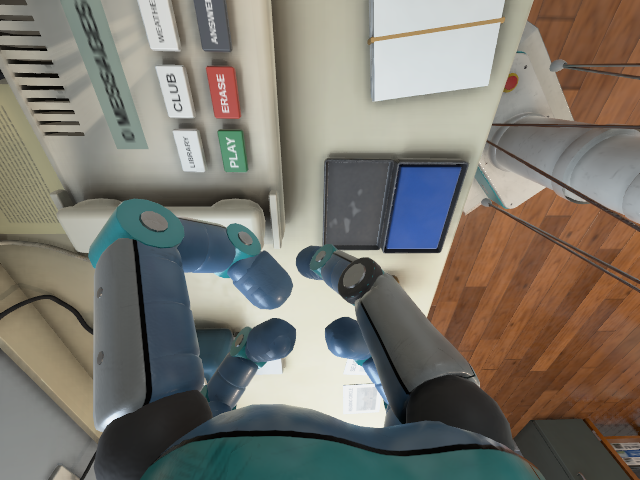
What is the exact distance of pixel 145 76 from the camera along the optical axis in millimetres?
188

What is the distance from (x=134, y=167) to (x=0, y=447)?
42.8cm

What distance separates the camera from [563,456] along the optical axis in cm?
205.5

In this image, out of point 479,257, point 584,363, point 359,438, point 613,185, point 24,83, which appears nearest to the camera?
point 359,438

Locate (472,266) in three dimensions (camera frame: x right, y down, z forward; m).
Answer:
(0.818, 0.142, 1.367)

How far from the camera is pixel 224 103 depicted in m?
0.191

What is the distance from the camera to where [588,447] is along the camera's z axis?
210.9cm

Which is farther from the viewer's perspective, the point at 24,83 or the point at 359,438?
the point at 24,83

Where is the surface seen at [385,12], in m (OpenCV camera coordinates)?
(0.050, -0.173, 0.194)

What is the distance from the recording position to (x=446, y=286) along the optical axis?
1.437 meters

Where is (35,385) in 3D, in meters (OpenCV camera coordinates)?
(-0.413, 0.211, 0.370)

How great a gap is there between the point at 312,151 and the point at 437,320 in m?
1.627

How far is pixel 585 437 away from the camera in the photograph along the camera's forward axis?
2169mm

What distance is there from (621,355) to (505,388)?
0.804 m

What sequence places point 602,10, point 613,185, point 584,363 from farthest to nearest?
1. point 584,363
2. point 602,10
3. point 613,185

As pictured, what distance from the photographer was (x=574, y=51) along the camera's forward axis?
0.883m

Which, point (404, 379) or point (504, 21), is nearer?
point (404, 379)

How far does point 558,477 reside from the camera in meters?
2.059

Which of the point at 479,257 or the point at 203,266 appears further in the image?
the point at 479,257

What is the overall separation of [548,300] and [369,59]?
1.924 meters

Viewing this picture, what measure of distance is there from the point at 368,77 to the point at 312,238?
17.5cm

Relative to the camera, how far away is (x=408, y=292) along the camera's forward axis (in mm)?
364

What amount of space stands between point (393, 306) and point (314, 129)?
0.225 meters
